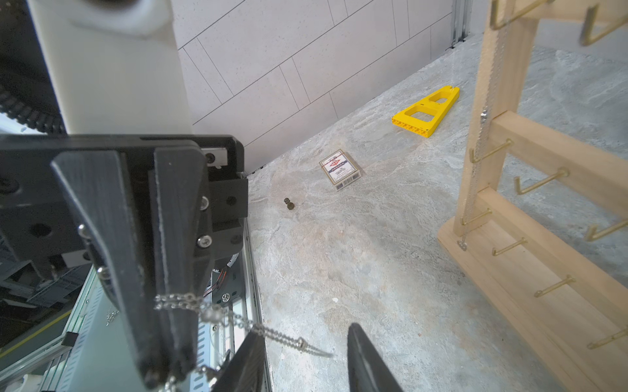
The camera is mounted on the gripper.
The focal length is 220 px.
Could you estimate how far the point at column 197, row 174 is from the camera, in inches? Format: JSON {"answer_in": 3.9}
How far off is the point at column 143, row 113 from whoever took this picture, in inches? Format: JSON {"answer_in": 4.2}
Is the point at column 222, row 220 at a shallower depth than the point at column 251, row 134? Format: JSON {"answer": true}
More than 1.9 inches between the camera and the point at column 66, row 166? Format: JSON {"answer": true}
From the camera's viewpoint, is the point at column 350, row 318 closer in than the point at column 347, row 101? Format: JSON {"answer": true}
